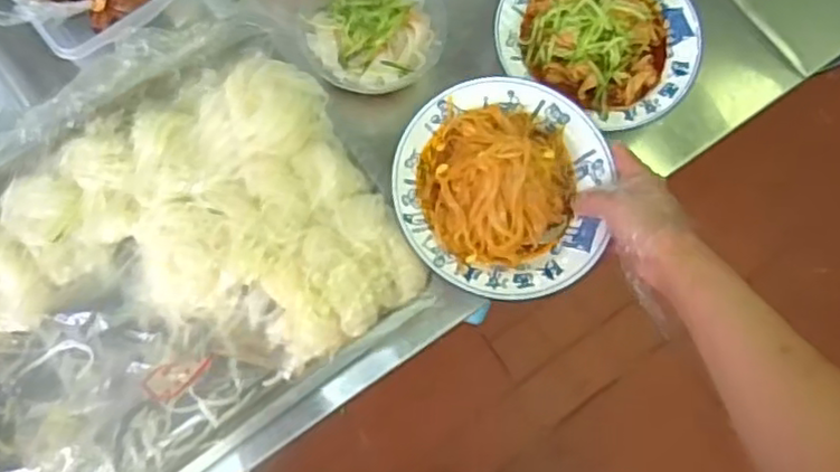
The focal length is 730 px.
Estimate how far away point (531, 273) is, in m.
0.625
